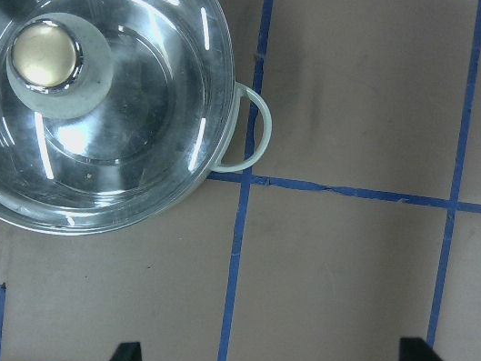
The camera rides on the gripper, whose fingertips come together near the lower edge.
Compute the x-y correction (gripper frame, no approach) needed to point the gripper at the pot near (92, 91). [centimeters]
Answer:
left: 10.8cm; up: 11.7cm
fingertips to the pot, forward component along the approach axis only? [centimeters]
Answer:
13.0cm
